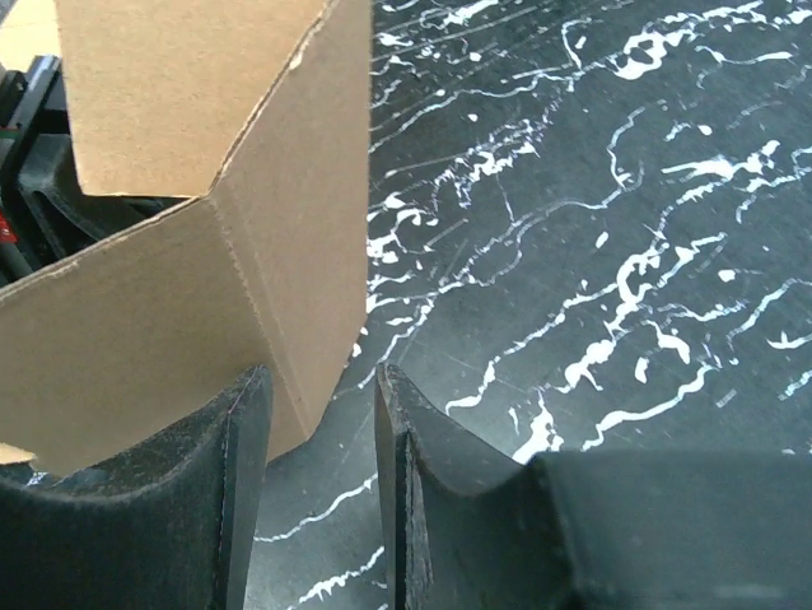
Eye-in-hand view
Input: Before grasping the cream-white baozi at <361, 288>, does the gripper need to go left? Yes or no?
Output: cream-white baozi not found
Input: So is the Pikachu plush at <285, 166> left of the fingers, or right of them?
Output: no Pikachu plush in view
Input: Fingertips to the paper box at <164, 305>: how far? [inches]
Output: ~2.0 in
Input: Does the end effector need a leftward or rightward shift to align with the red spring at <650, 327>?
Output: red spring not visible
